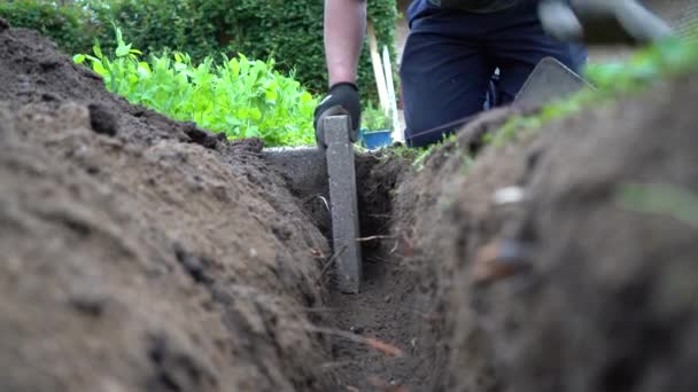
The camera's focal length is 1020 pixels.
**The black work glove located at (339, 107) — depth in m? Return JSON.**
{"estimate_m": 1.9}

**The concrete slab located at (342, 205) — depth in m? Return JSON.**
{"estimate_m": 1.9}

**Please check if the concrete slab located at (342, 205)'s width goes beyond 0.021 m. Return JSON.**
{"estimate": true}

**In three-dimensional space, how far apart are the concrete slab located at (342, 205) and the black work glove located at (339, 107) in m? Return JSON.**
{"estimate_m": 0.2}

